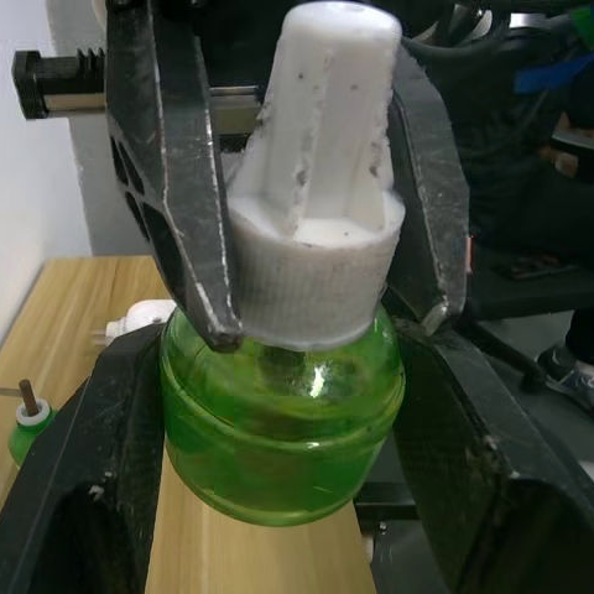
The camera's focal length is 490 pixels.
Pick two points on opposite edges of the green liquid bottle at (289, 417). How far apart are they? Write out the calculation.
Real size ~ 3.5 cm
Edge pixels: (164, 419), (393, 416)
Size in pixels = sqrt((393 - 164)**2 + (419 - 416)**2) = 229 px
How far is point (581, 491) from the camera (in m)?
0.055
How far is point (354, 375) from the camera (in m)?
0.068
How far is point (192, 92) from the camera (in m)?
0.069
